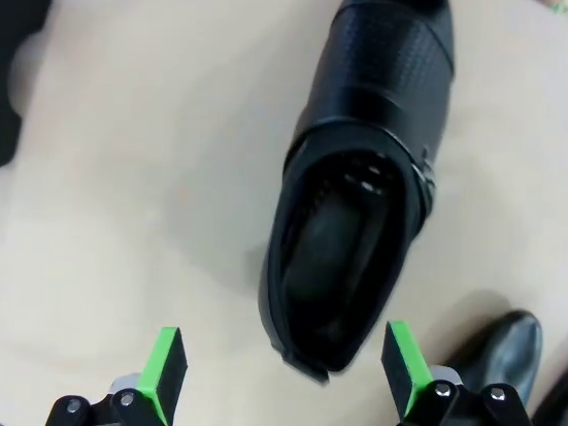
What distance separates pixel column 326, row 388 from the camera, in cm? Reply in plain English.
In this image, the depth of pixel column 326, row 388 is roughly 27.1 centimeters.
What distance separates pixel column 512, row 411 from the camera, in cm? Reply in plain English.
In this image, the depth of pixel column 512, row 411 is roughly 7.7 centimeters.
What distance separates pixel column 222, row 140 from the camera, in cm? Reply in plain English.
In this image, the depth of pixel column 222, row 140 is roughly 25.3 centimeters.
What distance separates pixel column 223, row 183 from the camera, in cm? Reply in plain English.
In this image, the depth of pixel column 223, row 183 is roughly 25.7 centimeters.
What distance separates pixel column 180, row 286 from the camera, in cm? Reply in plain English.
In this image, the depth of pixel column 180, row 286 is roughly 27.1 centimeters.
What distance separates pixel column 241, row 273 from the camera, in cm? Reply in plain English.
In this image, the depth of pixel column 241, row 273 is roughly 26.5 centimeters.
